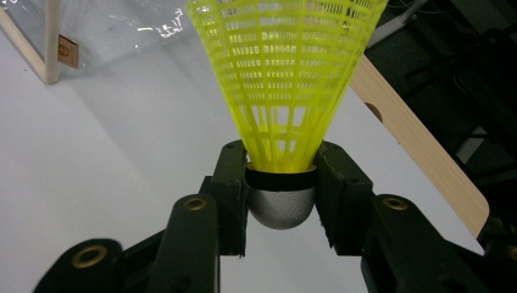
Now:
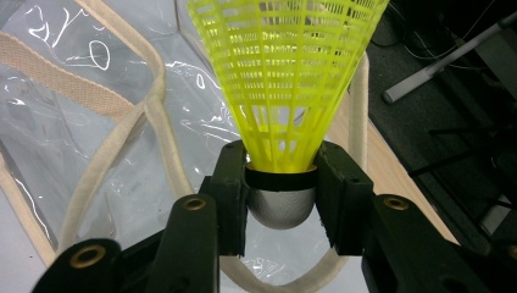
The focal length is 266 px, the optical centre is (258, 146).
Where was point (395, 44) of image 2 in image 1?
out of view
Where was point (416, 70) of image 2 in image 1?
[389, 18]
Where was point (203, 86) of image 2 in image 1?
out of view
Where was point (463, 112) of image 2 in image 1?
[436, 57]
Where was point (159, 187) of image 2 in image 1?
[131, 33]
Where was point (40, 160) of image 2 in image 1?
out of view
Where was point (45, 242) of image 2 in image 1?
[36, 60]
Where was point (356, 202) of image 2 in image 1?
on the gripper
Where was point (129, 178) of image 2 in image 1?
[105, 25]
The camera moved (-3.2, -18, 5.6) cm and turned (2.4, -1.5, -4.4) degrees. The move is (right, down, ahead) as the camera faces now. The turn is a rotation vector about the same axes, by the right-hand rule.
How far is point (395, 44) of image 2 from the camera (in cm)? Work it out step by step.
Match in image 1: out of view, so can't triangulate
Estimated depth: about 147.3 cm
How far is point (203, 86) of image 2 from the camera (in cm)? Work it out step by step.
Match in image 1: out of view, so can't triangulate
Estimated depth: about 33.2 cm
